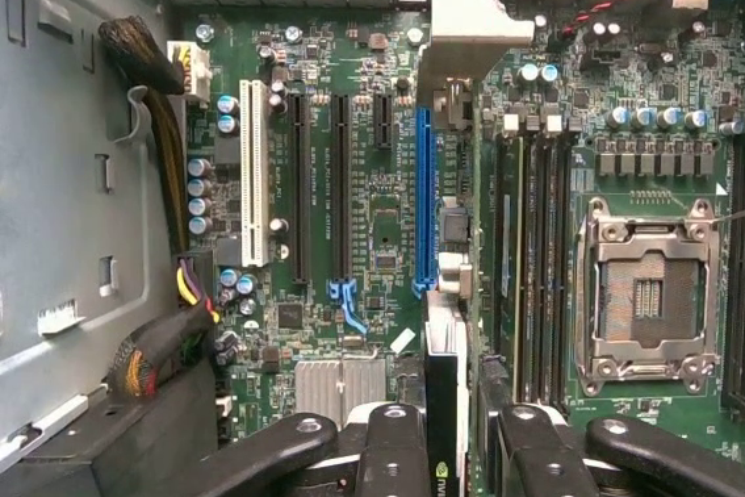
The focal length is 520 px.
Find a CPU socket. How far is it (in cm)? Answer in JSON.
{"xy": [647, 272], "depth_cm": 26.4}
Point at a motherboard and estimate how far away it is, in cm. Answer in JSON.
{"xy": [614, 141], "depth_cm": 26.0}
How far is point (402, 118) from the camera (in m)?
0.25
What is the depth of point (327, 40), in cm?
24.9
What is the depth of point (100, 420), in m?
0.17
